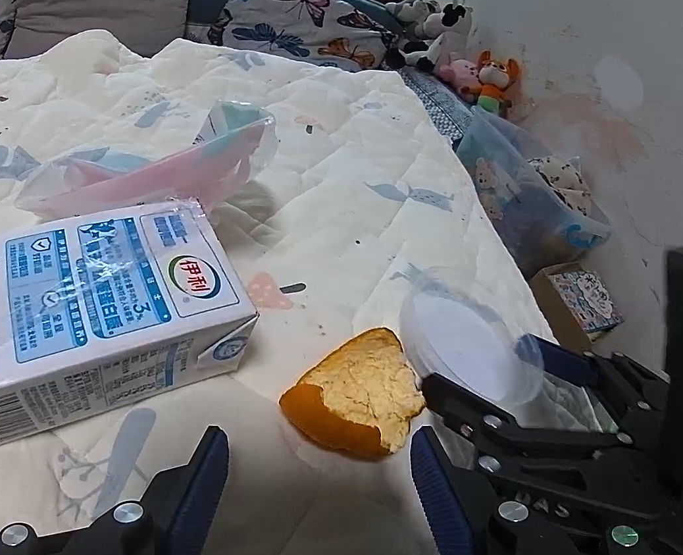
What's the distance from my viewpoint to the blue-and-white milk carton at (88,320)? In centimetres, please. 10.4 centimetres
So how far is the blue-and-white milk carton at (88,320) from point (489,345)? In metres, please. 0.221 metres
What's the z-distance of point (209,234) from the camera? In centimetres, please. 14.6 centimetres
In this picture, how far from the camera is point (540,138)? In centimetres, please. 112.8 centimetres
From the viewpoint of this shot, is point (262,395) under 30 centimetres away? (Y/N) Y
